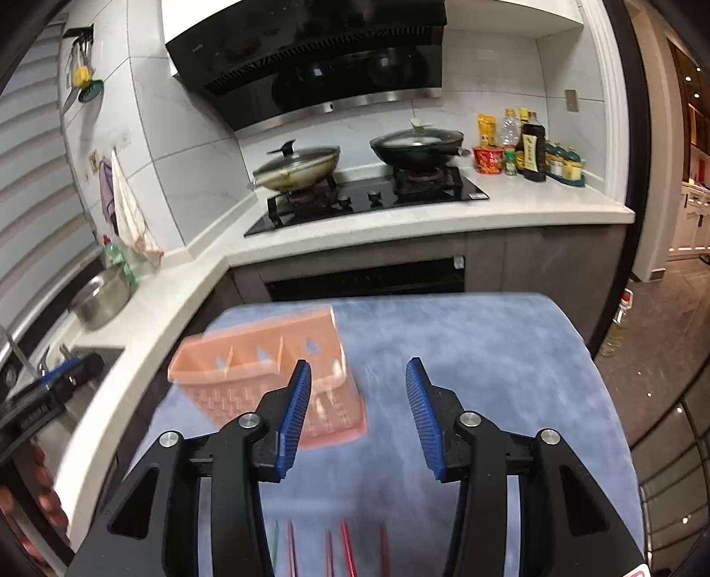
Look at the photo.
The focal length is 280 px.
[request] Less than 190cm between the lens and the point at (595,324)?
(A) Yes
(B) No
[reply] A
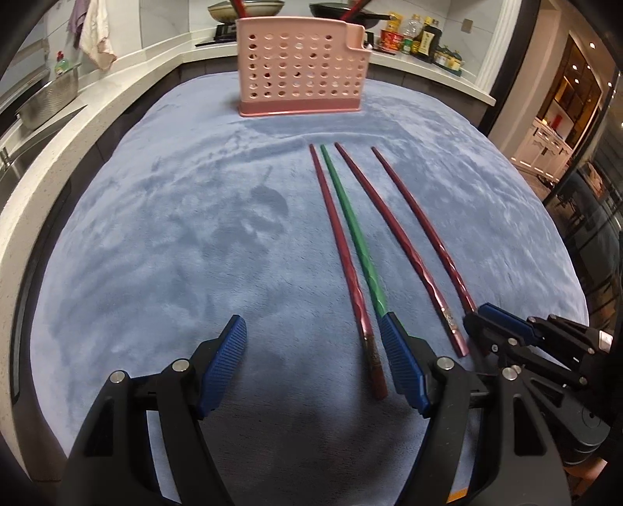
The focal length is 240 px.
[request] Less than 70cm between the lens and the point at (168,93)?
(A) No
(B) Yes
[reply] B
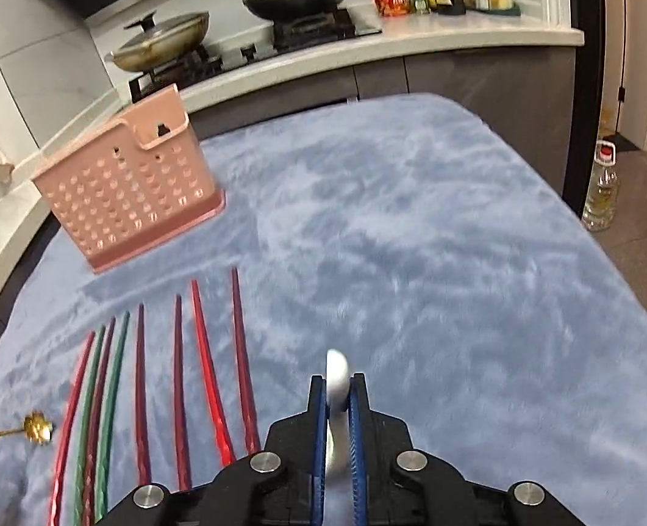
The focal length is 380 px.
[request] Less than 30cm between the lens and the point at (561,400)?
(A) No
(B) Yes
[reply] B
